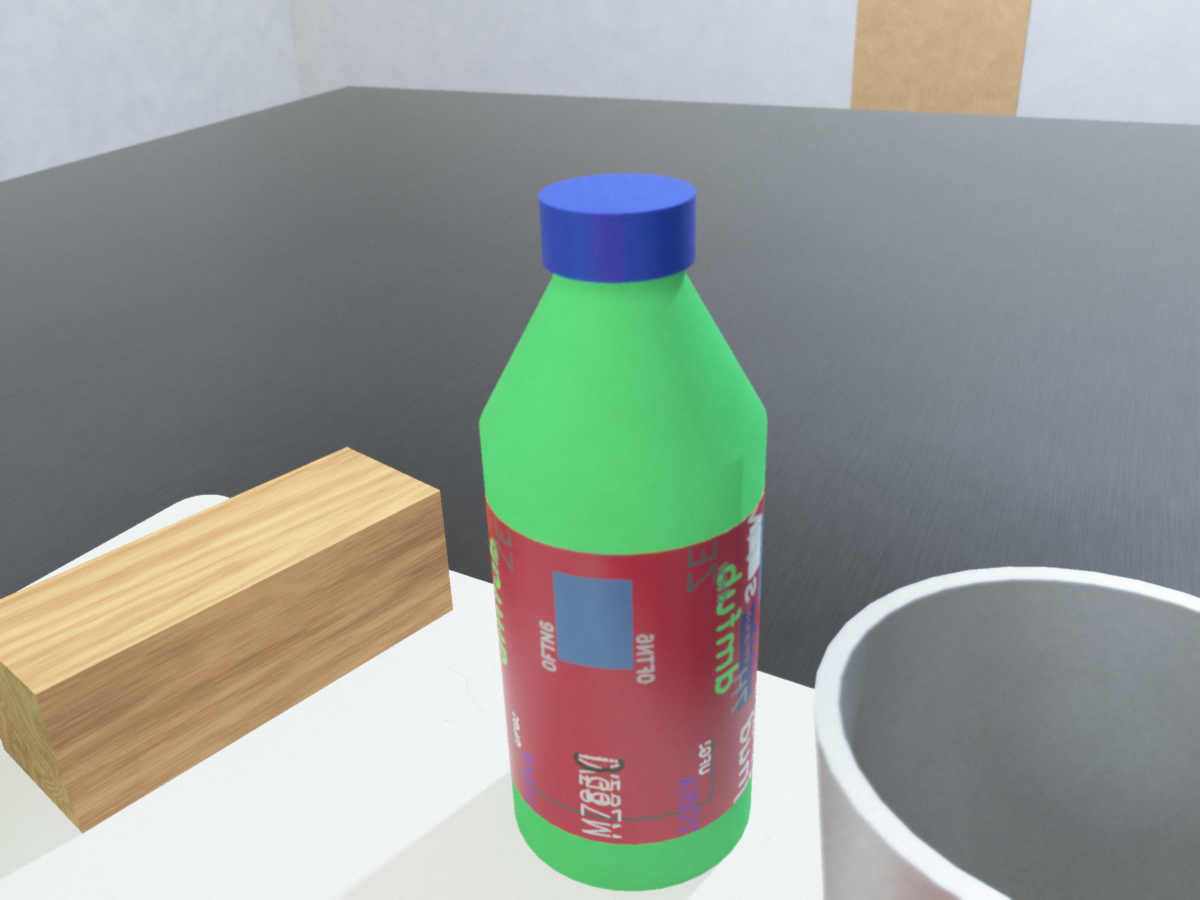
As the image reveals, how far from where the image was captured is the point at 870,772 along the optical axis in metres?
0.164

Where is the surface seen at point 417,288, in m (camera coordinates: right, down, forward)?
(-0.107, -0.095, 0.645)

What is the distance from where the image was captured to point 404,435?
0.472 meters

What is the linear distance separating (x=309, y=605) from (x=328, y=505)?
0.110 ft

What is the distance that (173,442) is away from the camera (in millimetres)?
473

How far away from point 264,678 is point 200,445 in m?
0.194

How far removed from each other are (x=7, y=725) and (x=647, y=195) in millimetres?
219

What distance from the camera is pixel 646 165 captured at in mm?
904

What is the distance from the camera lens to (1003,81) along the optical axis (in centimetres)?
210.0

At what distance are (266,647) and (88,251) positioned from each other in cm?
53.3

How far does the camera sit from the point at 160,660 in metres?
0.277

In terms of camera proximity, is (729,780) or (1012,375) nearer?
(729,780)

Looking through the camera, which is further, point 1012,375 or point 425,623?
point 1012,375

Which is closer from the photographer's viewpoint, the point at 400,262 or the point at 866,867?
the point at 866,867

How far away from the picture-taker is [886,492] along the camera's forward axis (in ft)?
1.363

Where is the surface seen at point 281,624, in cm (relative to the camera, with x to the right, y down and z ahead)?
(-8.8, 4.8, 30.3)

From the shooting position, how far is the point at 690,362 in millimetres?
209

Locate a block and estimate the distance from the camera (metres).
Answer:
[213,628], 0.287 metres
